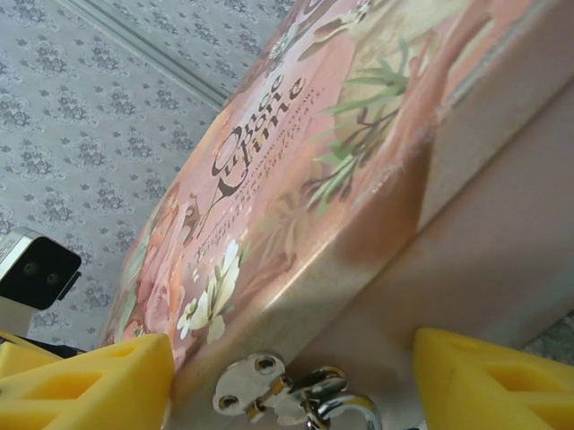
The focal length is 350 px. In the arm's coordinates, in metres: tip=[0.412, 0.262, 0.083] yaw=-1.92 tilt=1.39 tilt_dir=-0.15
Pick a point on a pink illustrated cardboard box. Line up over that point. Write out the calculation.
Pink illustrated cardboard box: pixel (371, 194)
Spot straight below the gripper: (292, 347)
Error right in the image ~ 0.045 m
Error up in the image ~ 0.004 m
Image right, in the arm's axes = (cos(yaw), sin(yaw)) = (cos(-1.92), sin(-1.92)) = (-0.342, -0.940)
Image up, in the arm's axes = (-sin(yaw), cos(yaw)) = (0.940, -0.342)
Move = error right * image right + error up * image up = 0.045 * (-0.342, -0.940) + 0.004 * (0.940, -0.342) = (-0.012, -0.044) m
Target = tip + move = (0.412, 0.262) + (-0.012, -0.044) = (0.400, 0.218) m
Length of the move = sqrt((-0.012)**2 + (-0.044)**2) = 0.046 m
Already lined up (within 0.02 m)? 0.046 >= 0.02, so no
